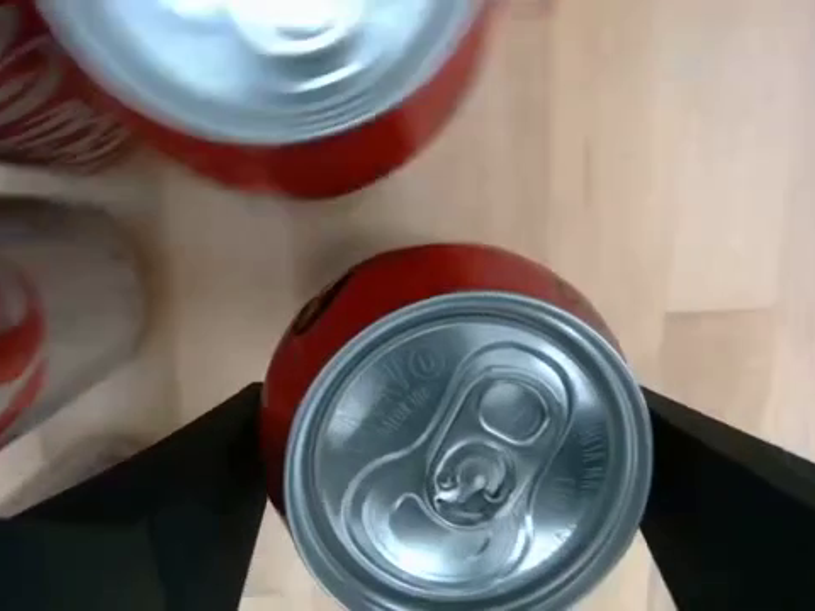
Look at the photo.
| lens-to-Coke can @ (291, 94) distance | 7 centimeters |
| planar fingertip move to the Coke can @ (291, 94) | 2 centimeters left, then 6 centimeters up |
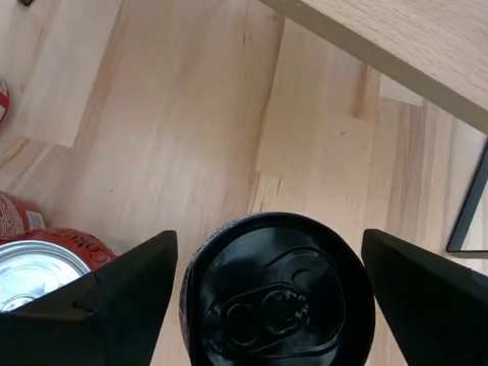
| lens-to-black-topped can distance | 9 centimeters |
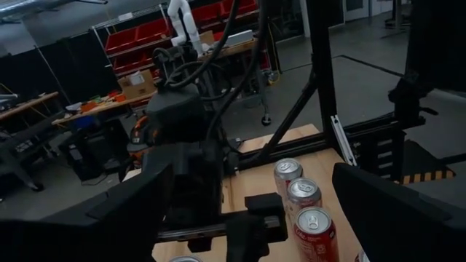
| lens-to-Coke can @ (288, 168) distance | 50 centimeters |
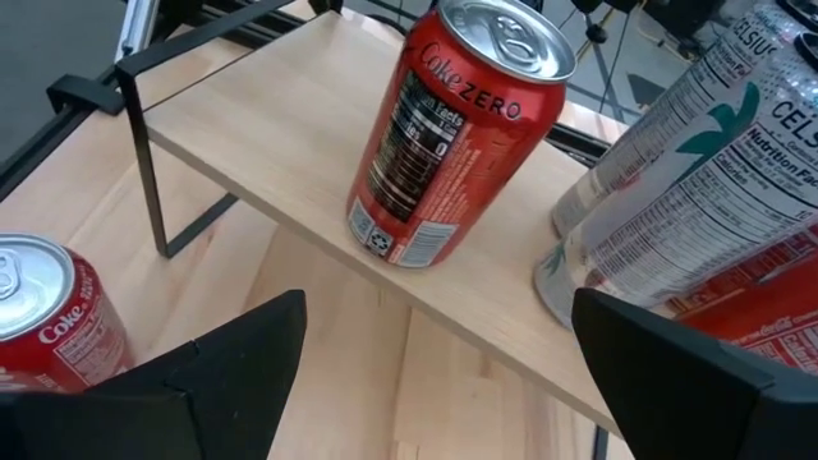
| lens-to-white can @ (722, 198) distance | 15 centimeters |
